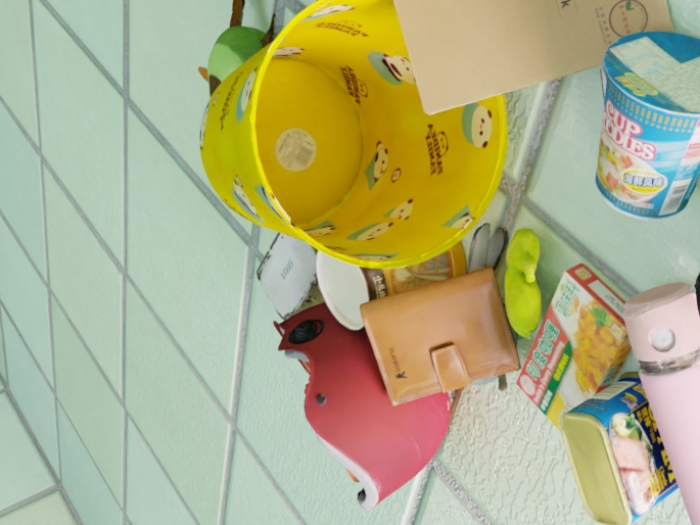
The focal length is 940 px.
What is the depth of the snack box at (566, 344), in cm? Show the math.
Edges: (611, 287), (551, 422)
Physical span ~ 13.1 cm
Span in the image = sqrt((611 - 551)**2 + (422 - 287)**2) = 148 px
Distance = focal length * physical span / span in the image = 940 * 13.1 / 148 = 83.2 cm
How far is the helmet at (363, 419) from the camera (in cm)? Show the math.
Edges: (308, 307), (415, 476)
Physical span ~ 21.6 cm
Span in the image = sqrt((415 - 308)**2 + (476 - 307)**2) = 200 px
Distance = focal length * physical span / span in the image = 940 * 21.6 / 200 = 101.5 cm
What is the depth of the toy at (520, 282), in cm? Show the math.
Edges: (523, 228), (523, 337)
Physical span ~ 9.9 cm
Span in the image = 337 - 228 = 109 px
Distance = focal length * physical span / span in the image = 940 * 9.9 / 109 = 85.4 cm
